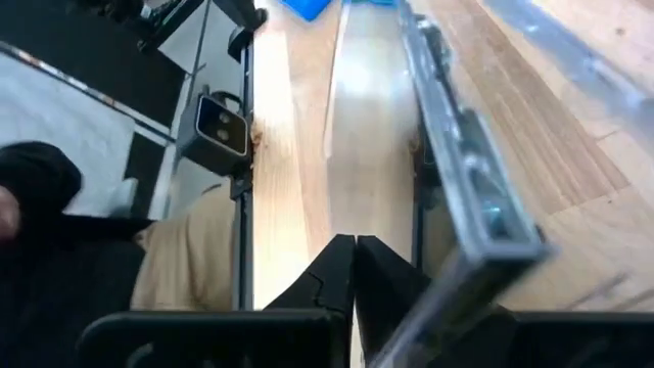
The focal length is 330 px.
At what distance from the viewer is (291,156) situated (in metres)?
0.235

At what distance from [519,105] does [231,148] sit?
186mm

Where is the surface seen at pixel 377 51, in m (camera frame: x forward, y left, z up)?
(0.224, -0.033, 0.091)

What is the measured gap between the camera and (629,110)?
0.402ft

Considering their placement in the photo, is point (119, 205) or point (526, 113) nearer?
point (526, 113)

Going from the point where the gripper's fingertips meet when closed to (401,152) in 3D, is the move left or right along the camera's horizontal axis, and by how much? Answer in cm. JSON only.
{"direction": "right", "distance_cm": 2.8}

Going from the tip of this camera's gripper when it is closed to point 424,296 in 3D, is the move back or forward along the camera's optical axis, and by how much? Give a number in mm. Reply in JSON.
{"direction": "back", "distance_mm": 46}

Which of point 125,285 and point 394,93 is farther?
point 125,285

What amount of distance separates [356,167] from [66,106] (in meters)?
2.546

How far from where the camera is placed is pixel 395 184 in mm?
170

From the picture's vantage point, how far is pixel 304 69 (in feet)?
0.904

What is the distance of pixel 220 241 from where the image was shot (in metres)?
0.623

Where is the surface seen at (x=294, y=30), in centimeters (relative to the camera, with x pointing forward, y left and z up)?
(31.6, 3.3, 14.9)

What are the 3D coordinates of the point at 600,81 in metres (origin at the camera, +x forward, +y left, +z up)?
(0.133, -0.111, 0.043)

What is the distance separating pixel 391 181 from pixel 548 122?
73 mm

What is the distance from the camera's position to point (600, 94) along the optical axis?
131 millimetres

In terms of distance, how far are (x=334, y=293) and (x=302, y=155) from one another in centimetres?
17.1

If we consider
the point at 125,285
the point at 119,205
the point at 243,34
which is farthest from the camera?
the point at 119,205

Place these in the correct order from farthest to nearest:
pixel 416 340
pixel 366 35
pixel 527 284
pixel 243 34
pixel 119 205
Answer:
pixel 119 205
pixel 243 34
pixel 366 35
pixel 527 284
pixel 416 340

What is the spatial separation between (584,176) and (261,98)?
24.9 centimetres

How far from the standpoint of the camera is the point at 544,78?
14.8 cm

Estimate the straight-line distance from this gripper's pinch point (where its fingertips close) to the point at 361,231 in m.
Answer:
0.063

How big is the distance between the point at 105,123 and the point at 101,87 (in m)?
0.259

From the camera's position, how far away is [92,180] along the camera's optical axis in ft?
6.465

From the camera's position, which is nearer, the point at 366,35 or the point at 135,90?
the point at 366,35

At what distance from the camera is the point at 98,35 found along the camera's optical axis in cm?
233.2

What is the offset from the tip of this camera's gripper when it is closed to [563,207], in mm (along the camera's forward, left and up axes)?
(14, -78, 10)
